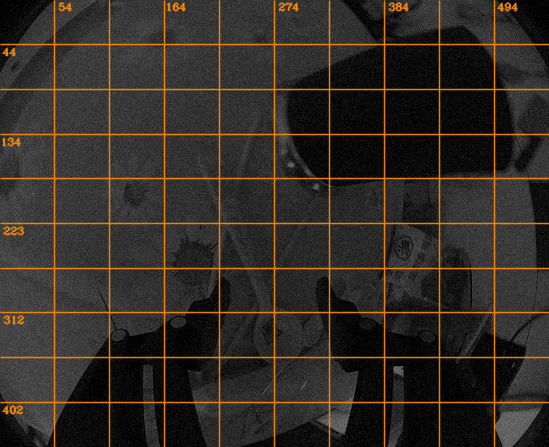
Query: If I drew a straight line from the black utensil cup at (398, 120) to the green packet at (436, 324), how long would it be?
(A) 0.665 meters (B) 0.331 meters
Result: B
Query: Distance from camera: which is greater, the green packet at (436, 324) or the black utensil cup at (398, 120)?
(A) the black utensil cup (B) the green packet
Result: B
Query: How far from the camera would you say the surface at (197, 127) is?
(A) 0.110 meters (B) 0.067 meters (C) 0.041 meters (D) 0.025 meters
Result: A
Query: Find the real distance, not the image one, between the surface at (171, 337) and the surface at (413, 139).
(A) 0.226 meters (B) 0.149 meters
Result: B
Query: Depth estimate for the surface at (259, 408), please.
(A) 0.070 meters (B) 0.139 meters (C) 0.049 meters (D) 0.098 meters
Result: B
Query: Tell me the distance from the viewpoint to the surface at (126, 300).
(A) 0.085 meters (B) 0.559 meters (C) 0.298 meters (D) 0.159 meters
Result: A
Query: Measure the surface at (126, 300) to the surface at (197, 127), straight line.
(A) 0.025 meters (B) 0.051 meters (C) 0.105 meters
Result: C
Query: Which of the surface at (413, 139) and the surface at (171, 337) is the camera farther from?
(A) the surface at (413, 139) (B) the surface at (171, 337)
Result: A
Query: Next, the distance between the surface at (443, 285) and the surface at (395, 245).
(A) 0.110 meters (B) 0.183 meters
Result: A
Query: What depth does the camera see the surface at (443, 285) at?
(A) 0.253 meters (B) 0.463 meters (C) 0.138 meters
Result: A
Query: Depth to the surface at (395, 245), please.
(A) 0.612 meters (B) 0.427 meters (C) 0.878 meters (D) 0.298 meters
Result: D
